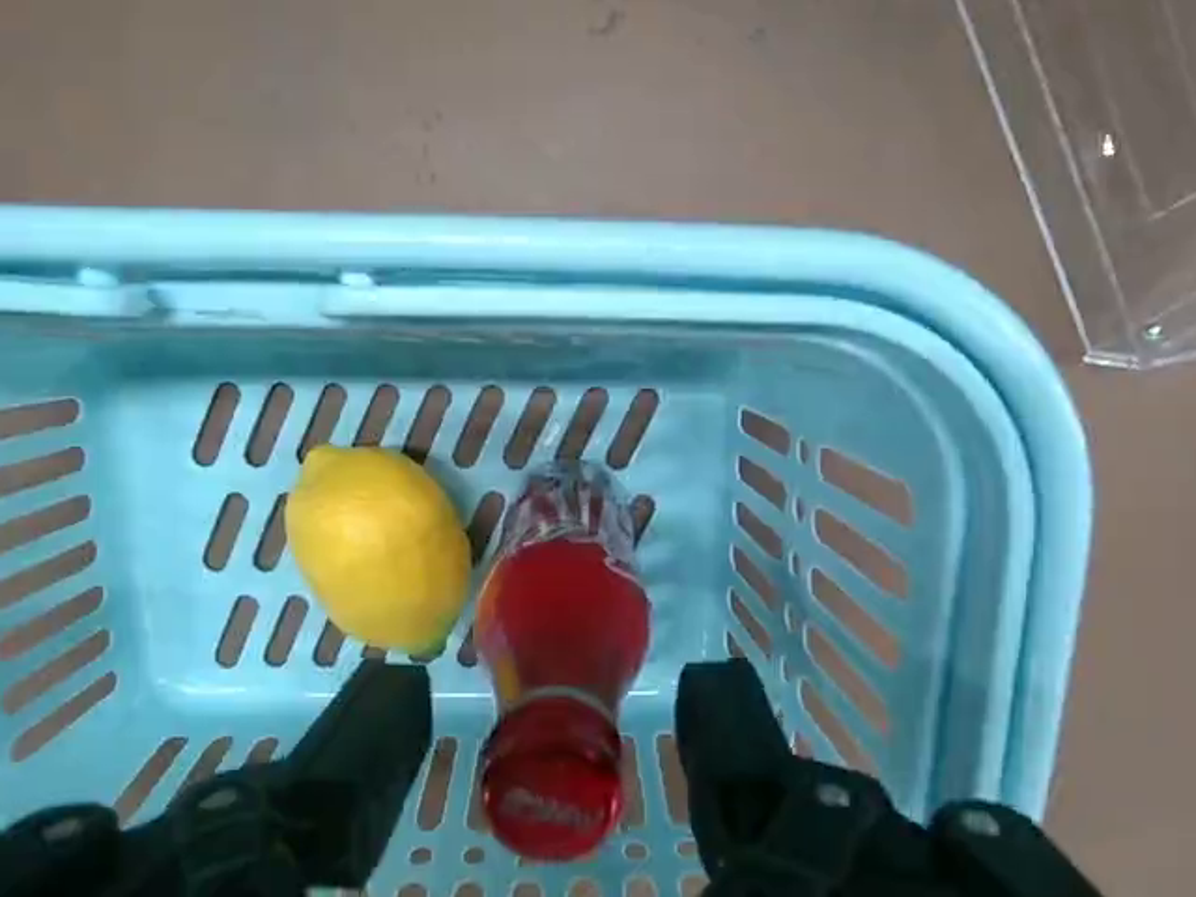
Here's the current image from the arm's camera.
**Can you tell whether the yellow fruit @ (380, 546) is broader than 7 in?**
No

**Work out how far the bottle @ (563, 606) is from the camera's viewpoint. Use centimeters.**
19.1

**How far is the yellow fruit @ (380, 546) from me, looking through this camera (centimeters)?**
25.8

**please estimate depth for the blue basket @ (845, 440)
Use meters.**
0.198

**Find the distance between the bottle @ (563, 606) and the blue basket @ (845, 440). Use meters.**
0.089

